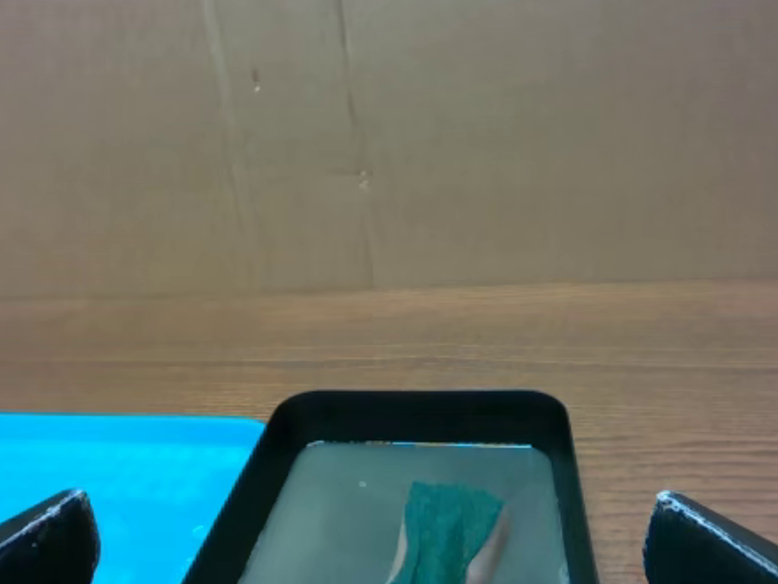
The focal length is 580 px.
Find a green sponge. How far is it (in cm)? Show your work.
Position in the image: (453, 528)
Edges: (397, 554), (488, 577)
Size in pixels = √((488 − 397)² + (577 − 554)²) = 94 px
Real size ≈ 4.5 cm
Distance from the camera = focal length × real size ÷ size in pixels = 580 × 4.5 ÷ 94 = 27.8 cm
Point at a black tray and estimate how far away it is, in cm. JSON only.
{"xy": [327, 416], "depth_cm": 40.1}
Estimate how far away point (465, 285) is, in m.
0.63
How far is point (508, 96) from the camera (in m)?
0.54
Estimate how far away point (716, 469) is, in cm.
34.1
